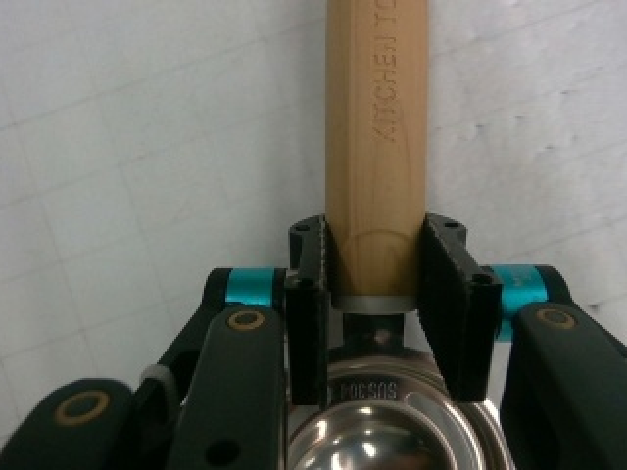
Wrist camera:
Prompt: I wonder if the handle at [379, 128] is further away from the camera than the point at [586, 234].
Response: no

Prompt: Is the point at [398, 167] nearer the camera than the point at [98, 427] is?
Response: no

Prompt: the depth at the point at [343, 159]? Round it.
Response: The point at [343, 159] has a depth from the camera of 8 cm.

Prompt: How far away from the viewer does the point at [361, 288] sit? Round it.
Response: Looking through the camera, the point at [361, 288] is about 8 cm away.

